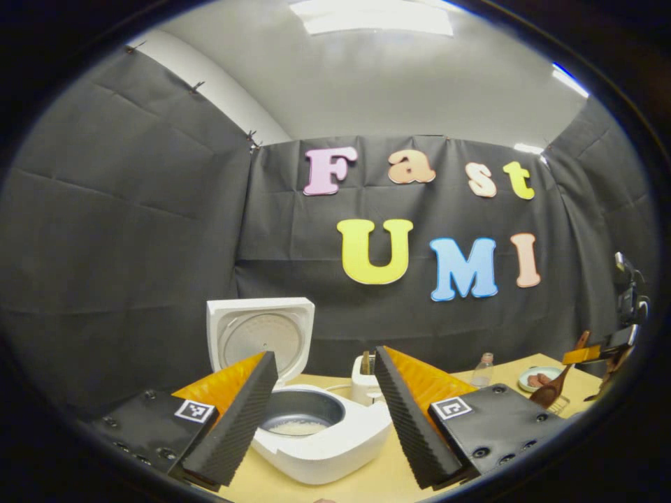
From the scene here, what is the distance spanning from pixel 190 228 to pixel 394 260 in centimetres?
91.1

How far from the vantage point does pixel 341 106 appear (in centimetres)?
225.8

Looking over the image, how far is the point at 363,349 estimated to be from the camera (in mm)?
885

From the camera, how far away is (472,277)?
0.89m

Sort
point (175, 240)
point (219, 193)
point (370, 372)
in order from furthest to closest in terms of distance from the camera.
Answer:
point (219, 193), point (175, 240), point (370, 372)

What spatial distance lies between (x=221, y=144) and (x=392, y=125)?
234.4cm

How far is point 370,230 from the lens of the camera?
1.01 m

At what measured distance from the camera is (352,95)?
2.03 m

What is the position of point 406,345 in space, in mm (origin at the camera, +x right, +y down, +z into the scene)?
(315, 464, 864)

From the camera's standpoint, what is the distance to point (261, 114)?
234.4cm

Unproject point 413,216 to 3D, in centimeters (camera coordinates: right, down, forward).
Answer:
(37.1, -19.0, 100.5)

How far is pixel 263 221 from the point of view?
1.13 m

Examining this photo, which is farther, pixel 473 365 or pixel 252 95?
pixel 252 95

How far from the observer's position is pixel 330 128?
8.986ft

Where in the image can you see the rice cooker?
[325, 434]

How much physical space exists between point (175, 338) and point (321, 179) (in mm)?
1123

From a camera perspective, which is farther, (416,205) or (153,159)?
(416,205)

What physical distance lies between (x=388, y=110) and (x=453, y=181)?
1.94 m
